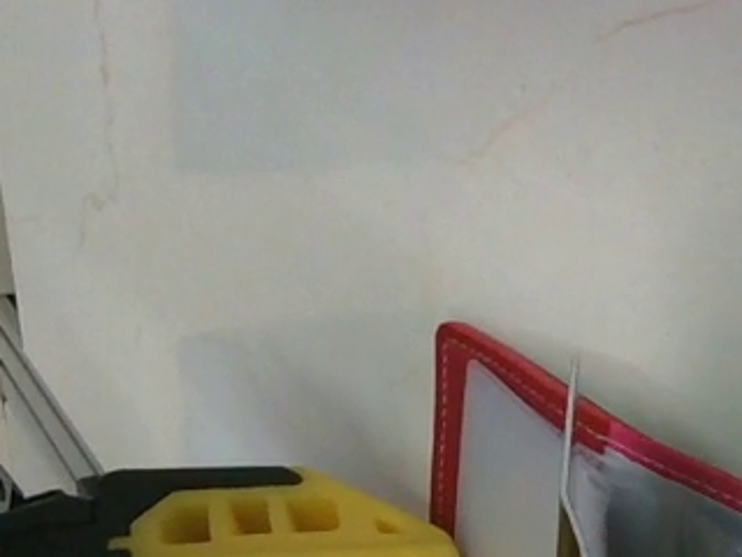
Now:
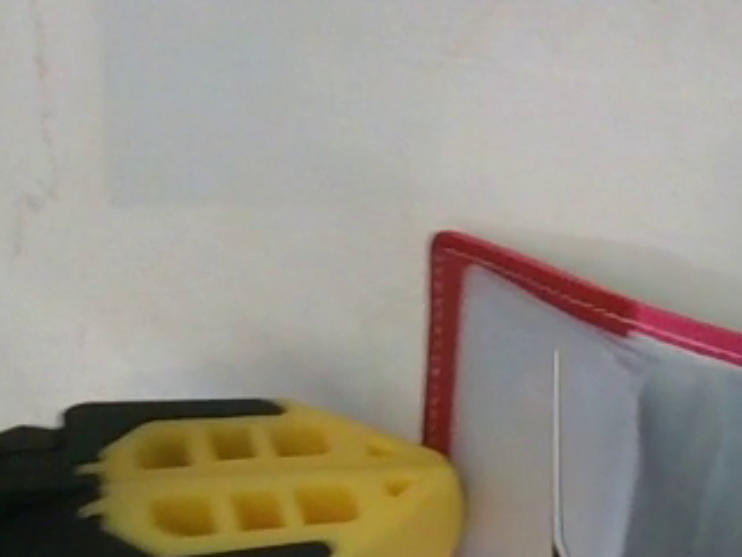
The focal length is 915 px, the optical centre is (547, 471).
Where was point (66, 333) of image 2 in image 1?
[124, 326]
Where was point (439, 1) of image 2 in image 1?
[462, 102]
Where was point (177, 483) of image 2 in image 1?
out of view
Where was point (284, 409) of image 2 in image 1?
[301, 478]
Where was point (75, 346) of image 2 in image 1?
[133, 341]
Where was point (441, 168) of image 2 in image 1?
[461, 259]
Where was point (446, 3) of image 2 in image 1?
[469, 106]
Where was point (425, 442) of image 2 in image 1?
[432, 512]
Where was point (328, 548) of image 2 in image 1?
out of view
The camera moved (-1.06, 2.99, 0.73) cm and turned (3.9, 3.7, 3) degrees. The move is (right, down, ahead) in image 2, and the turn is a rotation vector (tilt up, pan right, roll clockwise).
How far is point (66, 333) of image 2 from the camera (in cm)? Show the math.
Same point in image 1: (124, 326)
Lens distortion: small
Without the rotation = (124, 326) rotated by (-3.9, -3.7, -3) degrees = (48, 410)
Shift in y = 410 - 333 = 77 px
Pixels from centre = 410 - 471 = -61 px
Depth = (focal length · move down - pixels from centre · move ahead) / shift = (915 · 2.99 - (-61) · 0.73) / 77 = (2735.85 - (-44.53)) / 77 = 2780.38 / 77 = 36.1 cm
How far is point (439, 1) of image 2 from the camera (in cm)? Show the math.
Same point in image 1: (462, 102)
Lens distortion: small
Without the rotation = (462, 102) rotated by (-3.9, -3.7, -3) degrees = (387, 176)
Shift in y = 176 - 1 = 175 px
Pixels from centre = 176 - 471 = -295 px
Depth = (focal length · move down - pixels from centre · move ahead) / shift = (915 · 2.99 - (-295) · 0.73) / 175 = (2735.85 - (-215.35)) / 175 = 2951.2 / 175 = 16.9 cm
